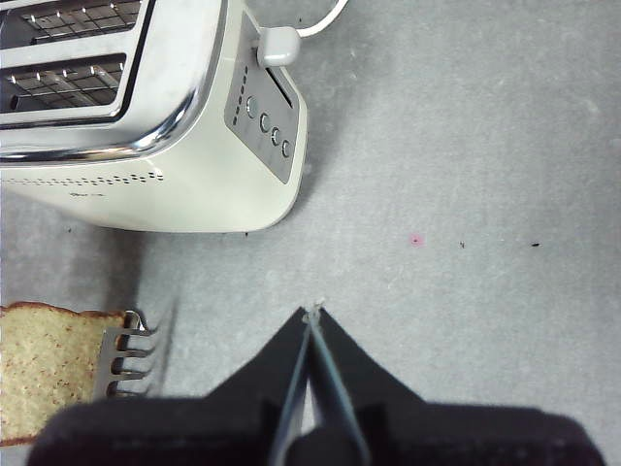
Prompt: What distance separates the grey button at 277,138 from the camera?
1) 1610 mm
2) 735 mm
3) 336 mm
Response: 3) 336 mm

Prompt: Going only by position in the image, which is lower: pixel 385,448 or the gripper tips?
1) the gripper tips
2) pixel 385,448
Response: 2) pixel 385,448

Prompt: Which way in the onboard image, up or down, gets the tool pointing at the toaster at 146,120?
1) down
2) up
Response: 2) up

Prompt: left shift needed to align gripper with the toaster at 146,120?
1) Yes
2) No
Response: 1) Yes

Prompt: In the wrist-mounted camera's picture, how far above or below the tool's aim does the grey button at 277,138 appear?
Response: 18 mm up.

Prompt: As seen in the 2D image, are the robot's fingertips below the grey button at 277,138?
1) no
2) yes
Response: 2) yes

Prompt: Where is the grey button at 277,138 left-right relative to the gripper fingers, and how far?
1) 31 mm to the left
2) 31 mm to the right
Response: 1) 31 mm to the left

